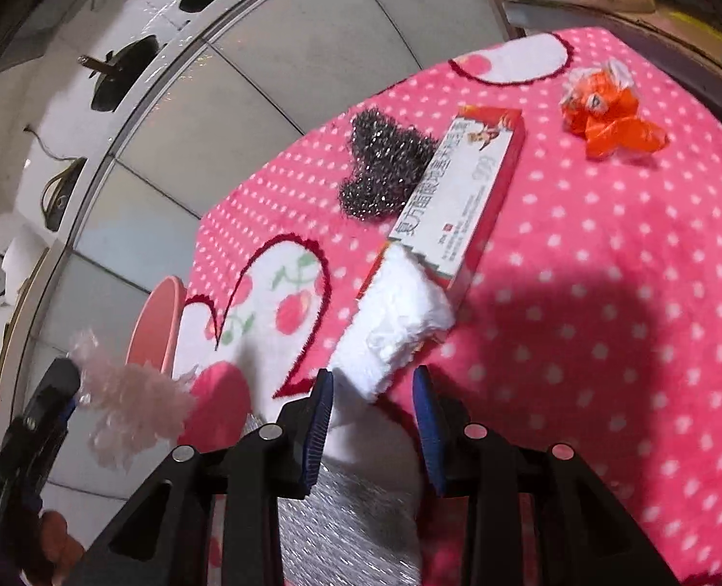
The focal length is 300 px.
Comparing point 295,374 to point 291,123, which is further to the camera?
point 291,123

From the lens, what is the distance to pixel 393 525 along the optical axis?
0.093 m

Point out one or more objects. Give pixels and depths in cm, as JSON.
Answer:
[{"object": "white tissue wad", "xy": [396, 315], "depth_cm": 10.1}, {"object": "red-and-white box", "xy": [468, 199], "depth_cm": 12.2}]

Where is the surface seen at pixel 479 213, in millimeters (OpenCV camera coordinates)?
(50, -34, 117)

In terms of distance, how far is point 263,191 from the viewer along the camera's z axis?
0.282 m

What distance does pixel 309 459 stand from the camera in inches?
2.77

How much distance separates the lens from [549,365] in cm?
9.7

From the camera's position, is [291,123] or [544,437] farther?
[291,123]

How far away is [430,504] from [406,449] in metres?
0.027

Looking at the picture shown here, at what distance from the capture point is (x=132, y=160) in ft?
1.889

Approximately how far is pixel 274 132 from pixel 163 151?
1.037ft

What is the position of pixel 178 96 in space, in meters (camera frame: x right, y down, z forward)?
(-0.459, -0.493, 0.518)

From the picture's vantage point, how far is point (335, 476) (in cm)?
12.1

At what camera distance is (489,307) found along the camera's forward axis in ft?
0.400

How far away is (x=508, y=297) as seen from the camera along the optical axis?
0.118 m

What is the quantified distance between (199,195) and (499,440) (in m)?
0.909

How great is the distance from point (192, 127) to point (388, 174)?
747mm

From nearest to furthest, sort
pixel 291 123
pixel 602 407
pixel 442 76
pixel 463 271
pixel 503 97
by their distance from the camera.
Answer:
pixel 602 407, pixel 463 271, pixel 503 97, pixel 442 76, pixel 291 123
